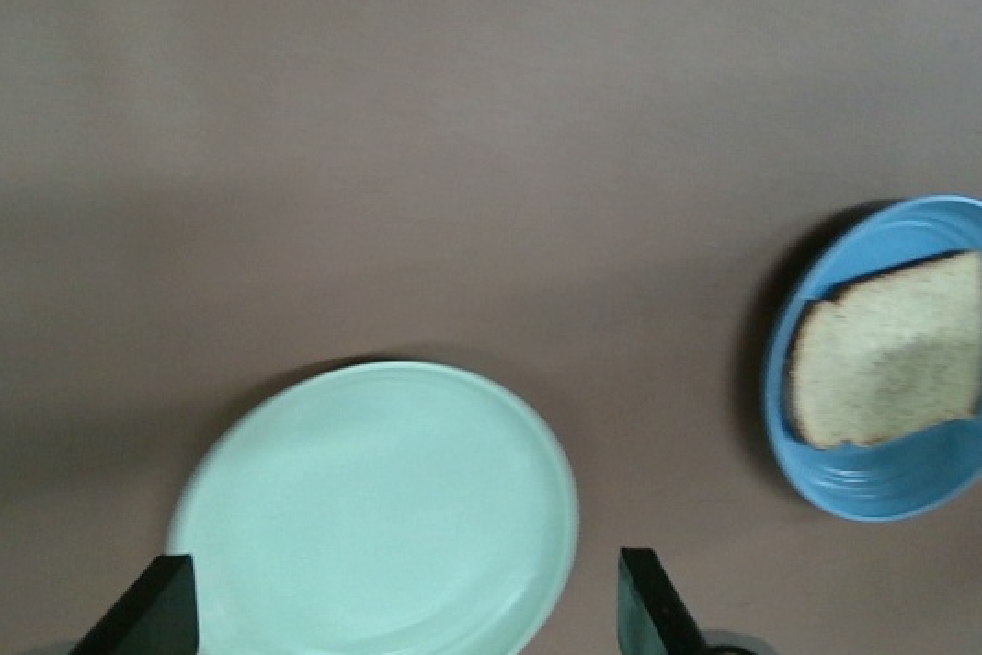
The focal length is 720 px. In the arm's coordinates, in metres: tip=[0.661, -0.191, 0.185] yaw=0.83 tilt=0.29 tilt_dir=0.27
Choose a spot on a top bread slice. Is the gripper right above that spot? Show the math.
Top bread slice: at (885, 363)
Spot straight below the gripper: (336, 335)
Gap right in the image: about 0.317 m
Gap up in the image: about -0.040 m
Image right, in the arm's axes = (cos(yaw), sin(yaw)) = (cos(0.83), sin(0.83)) = (0.675, 0.738)
Image up, in the arm's axes = (-sin(yaw), cos(yaw)) = (-0.738, 0.675)
Move = gap right * image right + gap up * image up = 0.317 * (0.675, 0.738) + (-0.040) * (-0.738, 0.675) = (0.243, 0.207) m
New position = tip + move = (0.661, -0.191) + (0.243, 0.207) = (0.904, 0.016) m
Length of the move = sqrt(0.243^2 + 0.207^2) = 0.319 m
Lined up (within 0.02 m)? 0.319 >= 0.02, so no
